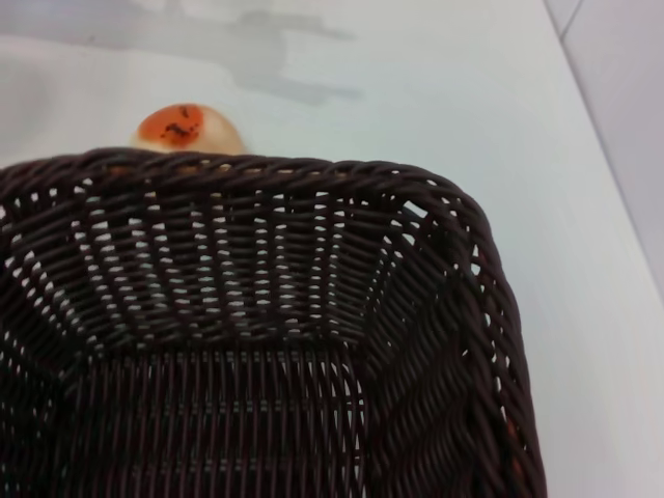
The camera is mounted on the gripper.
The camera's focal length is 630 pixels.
1. What's the depth of point x=190, y=441 in this frame (centimeters)?
31.4 centimetres
2. If I'm looking through this camera, how far away is point x=271, y=328 (centimeters)?
34.4 centimetres
3. Estimate depth: point x=258, y=271. Answer in centimeters.
30.9 centimetres
4. Looking at this photo, what's the depth of point x=181, y=245 (centimeters)?
28.8 centimetres
5. depth from camera for point x=257, y=477
Answer in centimeters.
30.7 centimetres
6. How far does point x=267, y=438 lie from the point of view of this shot (centimeters)?
32.0 centimetres
7. Is point x=300, y=400 less than 26 centimetres from the camera? Yes or no?
no
